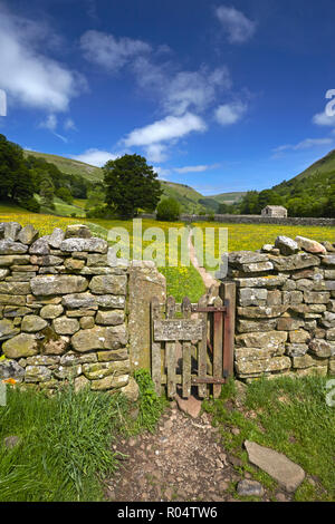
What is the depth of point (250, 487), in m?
2.650
